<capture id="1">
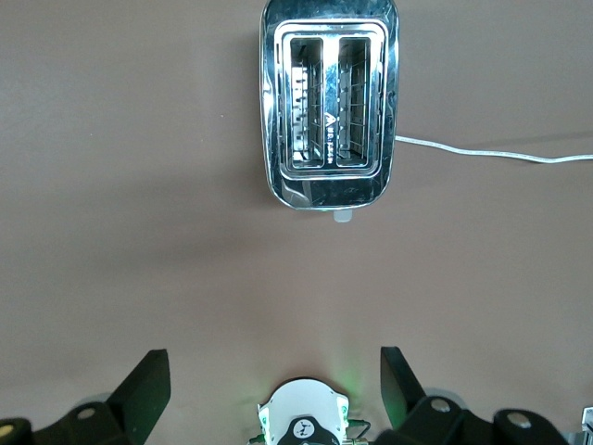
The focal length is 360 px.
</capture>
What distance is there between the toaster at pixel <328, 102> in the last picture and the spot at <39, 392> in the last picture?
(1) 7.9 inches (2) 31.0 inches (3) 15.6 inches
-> (2)
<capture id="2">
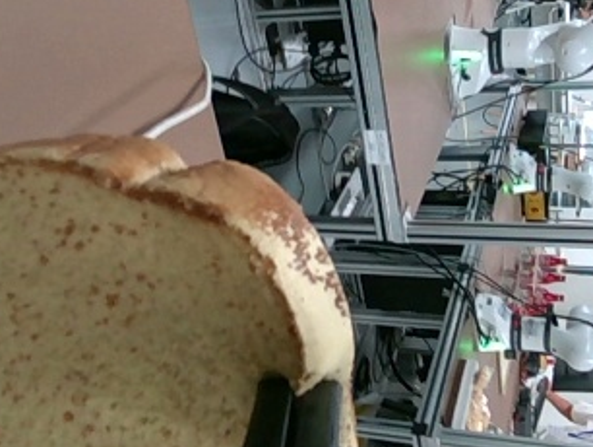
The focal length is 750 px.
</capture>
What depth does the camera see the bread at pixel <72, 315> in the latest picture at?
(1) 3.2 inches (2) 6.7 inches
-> (2)
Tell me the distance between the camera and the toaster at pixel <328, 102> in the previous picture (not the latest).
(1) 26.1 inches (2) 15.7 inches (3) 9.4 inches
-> (2)
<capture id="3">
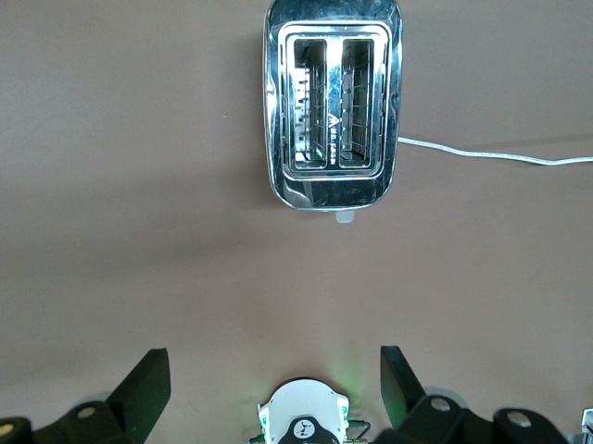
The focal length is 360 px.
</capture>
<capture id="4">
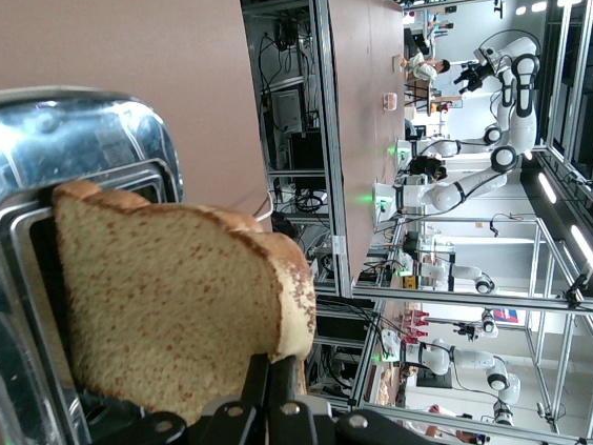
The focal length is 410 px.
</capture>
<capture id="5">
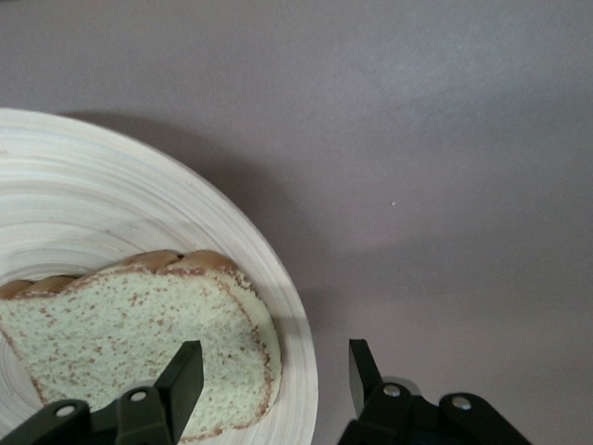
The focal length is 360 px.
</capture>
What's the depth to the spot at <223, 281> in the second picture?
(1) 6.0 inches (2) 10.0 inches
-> (1)
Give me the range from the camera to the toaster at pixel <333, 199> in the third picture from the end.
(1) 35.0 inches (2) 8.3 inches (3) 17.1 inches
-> (3)
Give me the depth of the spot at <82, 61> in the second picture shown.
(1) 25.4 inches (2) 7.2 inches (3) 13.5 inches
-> (1)
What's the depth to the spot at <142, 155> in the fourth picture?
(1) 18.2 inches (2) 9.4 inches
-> (2)
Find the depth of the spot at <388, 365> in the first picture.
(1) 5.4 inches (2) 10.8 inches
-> (1)
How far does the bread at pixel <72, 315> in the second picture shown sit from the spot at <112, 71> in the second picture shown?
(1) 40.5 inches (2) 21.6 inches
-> (2)
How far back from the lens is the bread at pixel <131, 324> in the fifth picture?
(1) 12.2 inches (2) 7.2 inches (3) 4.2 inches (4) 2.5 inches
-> (2)
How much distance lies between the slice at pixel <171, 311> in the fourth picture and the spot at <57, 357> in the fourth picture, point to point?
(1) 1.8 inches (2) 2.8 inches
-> (2)
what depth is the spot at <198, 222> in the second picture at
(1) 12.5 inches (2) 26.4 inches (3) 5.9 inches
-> (3)
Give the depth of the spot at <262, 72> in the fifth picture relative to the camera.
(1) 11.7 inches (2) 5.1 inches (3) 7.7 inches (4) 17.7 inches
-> (3)
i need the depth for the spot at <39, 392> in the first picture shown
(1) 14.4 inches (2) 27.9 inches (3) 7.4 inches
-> (2)
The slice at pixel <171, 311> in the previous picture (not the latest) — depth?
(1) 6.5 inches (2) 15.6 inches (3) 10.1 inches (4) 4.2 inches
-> (1)
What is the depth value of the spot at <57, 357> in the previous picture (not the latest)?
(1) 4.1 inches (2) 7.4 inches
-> (2)
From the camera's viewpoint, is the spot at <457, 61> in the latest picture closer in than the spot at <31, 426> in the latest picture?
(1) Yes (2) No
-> (2)
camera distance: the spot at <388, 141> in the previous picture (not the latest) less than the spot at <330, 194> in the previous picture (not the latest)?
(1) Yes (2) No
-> (2)
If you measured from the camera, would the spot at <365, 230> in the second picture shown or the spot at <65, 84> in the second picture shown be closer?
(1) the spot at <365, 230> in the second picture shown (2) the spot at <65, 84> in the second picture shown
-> (2)
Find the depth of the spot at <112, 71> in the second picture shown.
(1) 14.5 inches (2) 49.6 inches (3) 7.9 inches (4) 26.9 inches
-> (4)
